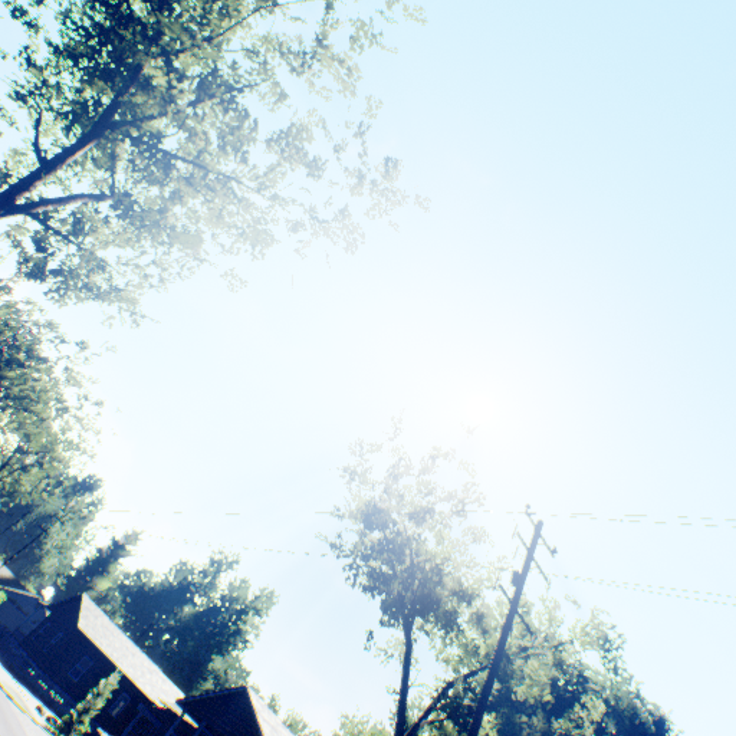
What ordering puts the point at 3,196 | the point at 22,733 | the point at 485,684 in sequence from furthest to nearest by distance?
the point at 22,733, the point at 3,196, the point at 485,684

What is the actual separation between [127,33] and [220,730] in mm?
33299

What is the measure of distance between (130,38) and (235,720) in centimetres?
3217

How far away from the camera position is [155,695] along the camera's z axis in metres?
45.5

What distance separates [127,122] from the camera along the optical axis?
14732mm

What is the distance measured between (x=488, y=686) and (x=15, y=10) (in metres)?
27.4

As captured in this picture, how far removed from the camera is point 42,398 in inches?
2037

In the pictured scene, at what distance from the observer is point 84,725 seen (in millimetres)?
28978

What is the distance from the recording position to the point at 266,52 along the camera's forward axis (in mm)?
14397

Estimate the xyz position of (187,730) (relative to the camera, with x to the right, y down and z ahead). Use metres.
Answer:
(-12.86, 25.93, 35.88)

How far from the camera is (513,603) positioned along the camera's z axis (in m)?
13.1

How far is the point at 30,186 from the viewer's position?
1532 cm

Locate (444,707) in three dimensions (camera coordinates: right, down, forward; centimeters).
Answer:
(332, 1417, 2033)

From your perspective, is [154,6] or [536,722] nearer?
[154,6]

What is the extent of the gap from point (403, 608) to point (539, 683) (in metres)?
7.61

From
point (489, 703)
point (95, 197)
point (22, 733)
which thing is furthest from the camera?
point (489, 703)

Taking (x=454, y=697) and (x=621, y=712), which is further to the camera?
(x=621, y=712)

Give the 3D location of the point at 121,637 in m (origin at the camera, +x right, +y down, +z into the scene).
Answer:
(-23.70, 25.79, 47.83)

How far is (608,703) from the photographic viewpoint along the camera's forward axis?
136ft

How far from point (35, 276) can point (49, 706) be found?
37.7 meters

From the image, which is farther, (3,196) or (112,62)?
(112,62)

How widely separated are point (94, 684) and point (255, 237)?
150 ft

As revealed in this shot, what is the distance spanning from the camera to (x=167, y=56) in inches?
569
